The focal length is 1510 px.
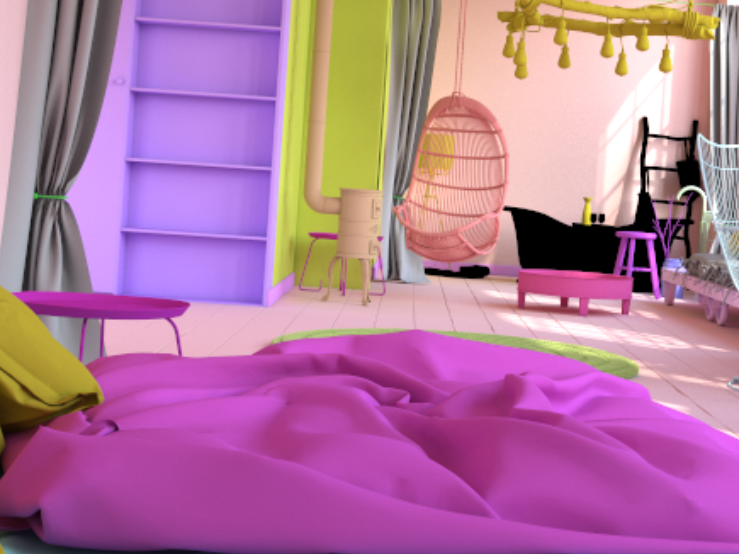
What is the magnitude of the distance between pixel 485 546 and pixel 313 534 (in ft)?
0.95

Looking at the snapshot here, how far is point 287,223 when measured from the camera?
37.6 feet

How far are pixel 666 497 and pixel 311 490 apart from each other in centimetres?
64

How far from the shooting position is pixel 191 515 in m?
2.56

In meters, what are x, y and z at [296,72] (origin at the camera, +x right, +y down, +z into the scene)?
(-0.54, -1.53, 11.24)

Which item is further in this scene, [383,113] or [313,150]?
[383,113]

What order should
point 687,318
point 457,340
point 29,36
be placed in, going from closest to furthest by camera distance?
point 457,340, point 29,36, point 687,318

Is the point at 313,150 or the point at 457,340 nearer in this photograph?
the point at 457,340

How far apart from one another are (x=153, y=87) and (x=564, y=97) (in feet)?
20.4

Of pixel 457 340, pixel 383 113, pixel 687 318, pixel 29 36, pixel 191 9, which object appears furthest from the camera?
pixel 383 113

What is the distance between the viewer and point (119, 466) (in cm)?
258

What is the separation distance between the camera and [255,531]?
2557mm

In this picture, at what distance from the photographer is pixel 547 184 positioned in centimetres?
1551

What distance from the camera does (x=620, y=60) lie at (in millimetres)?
11384

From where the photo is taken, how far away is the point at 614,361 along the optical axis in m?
7.69

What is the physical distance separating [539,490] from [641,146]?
13112 mm

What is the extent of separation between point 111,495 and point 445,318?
7.68m

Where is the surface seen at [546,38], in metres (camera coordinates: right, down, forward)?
(1.83, -2.47, 15.42)

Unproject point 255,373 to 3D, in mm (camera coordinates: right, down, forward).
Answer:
(-271, 229, 3657)

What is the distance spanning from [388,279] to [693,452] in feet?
34.7

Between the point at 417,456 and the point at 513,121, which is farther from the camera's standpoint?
the point at 513,121

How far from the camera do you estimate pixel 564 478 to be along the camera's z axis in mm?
2730

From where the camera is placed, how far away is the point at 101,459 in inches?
102
